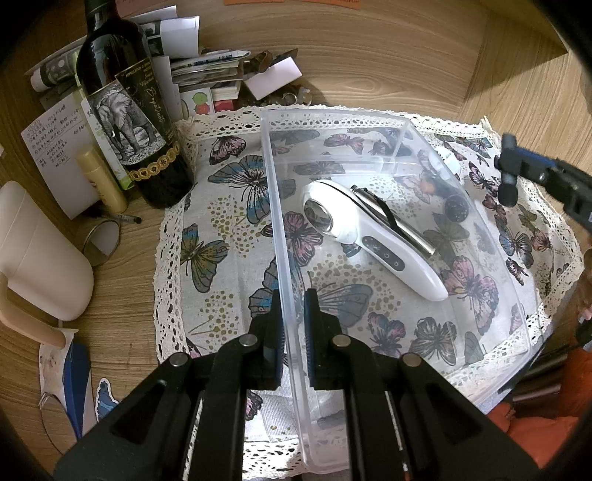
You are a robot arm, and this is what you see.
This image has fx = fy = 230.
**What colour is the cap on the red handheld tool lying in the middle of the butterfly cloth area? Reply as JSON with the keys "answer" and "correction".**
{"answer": null, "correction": "The handheld tool in the middle is white, not red, and no cap is plain to see on it."}

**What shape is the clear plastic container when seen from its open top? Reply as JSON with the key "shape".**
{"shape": "rectangular"}

**I want to know how far the spot at (x=389, y=262) is from the camera. Answer in millimeters. Reply in plain English.**
The spot at (x=389, y=262) sits 172 mm from the camera.

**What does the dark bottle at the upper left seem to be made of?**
It seems to be made of dark glass.

**The wine bottle @ (x=126, y=122) is how far from the camera, in millimeters? Reply in plain English.**
The range from the camera to the wine bottle @ (x=126, y=122) is 134 mm.

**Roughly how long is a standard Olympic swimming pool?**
An Olympic swimming pool is 50 metres long.

